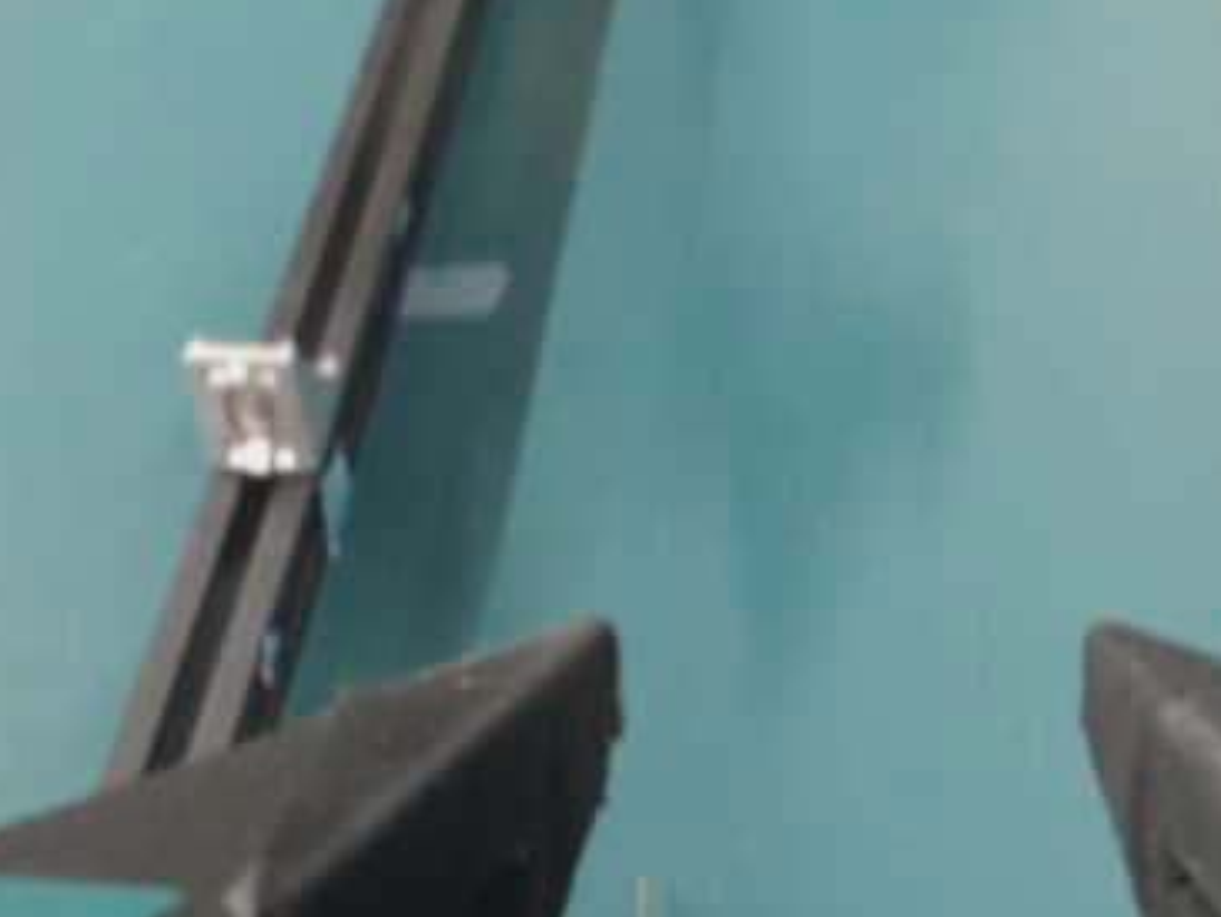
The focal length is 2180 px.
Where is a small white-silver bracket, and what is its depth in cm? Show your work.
Position in the image: (262, 396)
Opposite edges: (196, 407), (333, 412)
Size in pixels = √((333 − 196)² + (412 − 407)²) = 137 px
Actual size ≈ 2.5 cm
Distance = focal length × actual size / size in pixels = 2180 × 2.5 / 137 = 39.8 cm
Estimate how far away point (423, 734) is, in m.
0.113
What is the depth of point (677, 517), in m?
0.449
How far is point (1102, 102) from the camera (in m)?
0.564
